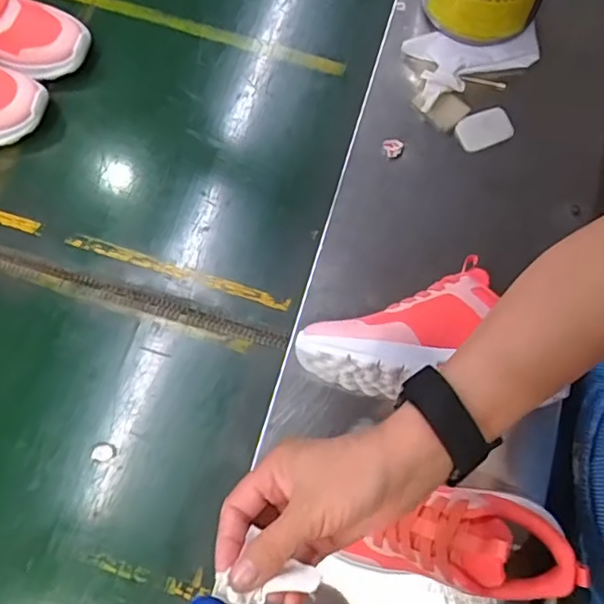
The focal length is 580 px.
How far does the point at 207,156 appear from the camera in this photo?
0.67 meters

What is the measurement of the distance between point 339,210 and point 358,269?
6.6 cm

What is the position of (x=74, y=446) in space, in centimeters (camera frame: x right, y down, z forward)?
(-22.0, 14.0, 59.0)

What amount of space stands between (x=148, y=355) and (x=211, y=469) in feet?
0.43

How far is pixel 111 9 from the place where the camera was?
2.361ft

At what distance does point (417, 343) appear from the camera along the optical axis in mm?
487

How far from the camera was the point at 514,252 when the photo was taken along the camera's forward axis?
1.973ft

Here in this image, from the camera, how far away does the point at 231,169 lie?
66.2 centimetres

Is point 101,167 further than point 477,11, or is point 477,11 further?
point 101,167

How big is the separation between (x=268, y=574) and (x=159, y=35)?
637mm

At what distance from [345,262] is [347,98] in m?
0.21

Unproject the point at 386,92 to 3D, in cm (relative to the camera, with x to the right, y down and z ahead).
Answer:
(9.4, -23.3, 63.1)

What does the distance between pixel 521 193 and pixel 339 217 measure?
20.2cm

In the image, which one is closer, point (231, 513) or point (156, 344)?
point (231, 513)

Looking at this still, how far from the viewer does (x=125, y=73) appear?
0.70 metres

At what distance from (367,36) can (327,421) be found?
0.45 metres

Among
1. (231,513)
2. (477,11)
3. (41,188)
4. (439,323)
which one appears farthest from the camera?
(41,188)

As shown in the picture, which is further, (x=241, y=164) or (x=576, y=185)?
(x=241, y=164)

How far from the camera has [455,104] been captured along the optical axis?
2.045 feet

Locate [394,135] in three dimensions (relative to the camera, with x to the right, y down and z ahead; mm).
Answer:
(102, -183, 625)

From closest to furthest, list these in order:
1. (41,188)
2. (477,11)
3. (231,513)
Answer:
(231,513) → (477,11) → (41,188)

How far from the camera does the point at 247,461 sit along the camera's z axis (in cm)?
56.8

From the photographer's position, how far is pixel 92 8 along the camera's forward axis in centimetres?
70.8
